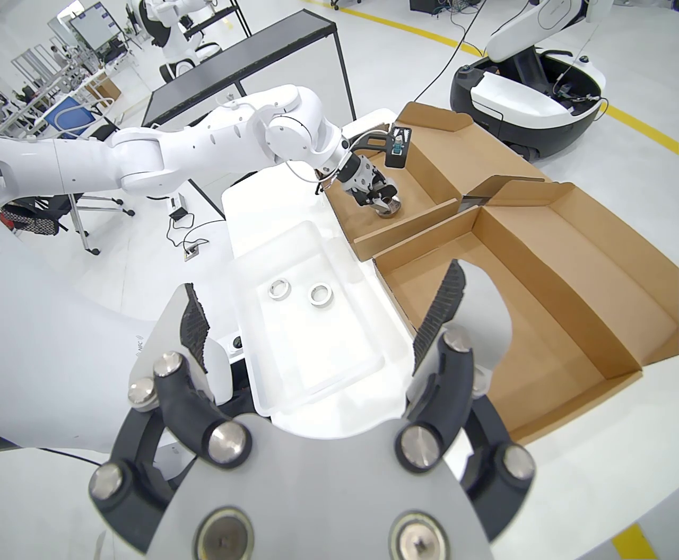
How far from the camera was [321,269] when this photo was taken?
1.817 ft

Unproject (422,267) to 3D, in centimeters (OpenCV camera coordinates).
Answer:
(17.8, -0.5, 48.7)

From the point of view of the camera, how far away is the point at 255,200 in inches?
29.30

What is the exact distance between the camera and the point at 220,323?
57.58 inches

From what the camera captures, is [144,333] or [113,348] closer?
[113,348]

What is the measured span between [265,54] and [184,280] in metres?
1.443

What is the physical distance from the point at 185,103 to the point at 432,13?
11.084ft

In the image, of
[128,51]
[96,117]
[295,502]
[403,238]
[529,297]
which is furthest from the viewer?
[128,51]

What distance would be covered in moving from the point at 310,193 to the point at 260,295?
30.7 centimetres

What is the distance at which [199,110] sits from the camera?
874 mm

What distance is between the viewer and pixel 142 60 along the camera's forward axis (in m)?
4.046

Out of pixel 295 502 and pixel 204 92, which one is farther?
pixel 204 92

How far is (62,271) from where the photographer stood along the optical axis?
90.95 inches

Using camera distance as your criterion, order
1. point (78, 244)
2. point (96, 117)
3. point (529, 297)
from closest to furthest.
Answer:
point (529, 297), point (78, 244), point (96, 117)

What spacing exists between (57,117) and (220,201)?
2.775 meters

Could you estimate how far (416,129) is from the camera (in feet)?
2.104

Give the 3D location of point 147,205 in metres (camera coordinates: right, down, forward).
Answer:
(-1.749, -0.619, 2.407)

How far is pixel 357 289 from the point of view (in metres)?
0.507

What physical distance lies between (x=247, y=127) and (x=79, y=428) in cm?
48.7

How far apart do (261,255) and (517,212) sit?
0.508 meters

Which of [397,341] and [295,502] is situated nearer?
[295,502]

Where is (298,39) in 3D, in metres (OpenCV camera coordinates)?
(-0.099, -0.754, 0.799)

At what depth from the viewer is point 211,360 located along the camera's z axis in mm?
525
